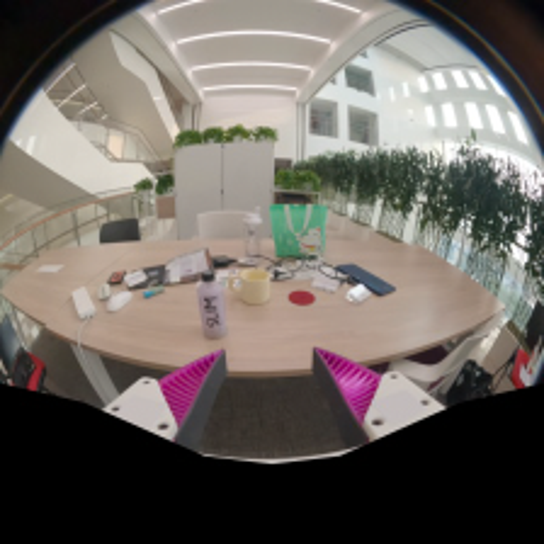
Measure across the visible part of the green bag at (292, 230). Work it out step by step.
True span ~ 24.5 cm
Edge pixels: (273, 230), (324, 230)
Apparent span = 324 - 273 = 51 px
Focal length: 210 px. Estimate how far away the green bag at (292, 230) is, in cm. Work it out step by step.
Distance = focal length * true span / apparent span = 210 * 24.5 / 51 = 100.9 cm
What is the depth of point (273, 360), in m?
0.449
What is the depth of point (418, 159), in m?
2.131
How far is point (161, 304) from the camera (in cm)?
62.1
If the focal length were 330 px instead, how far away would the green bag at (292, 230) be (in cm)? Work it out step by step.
Distance = focal length * true span / apparent span = 330 * 24.5 / 51 = 158.5 cm
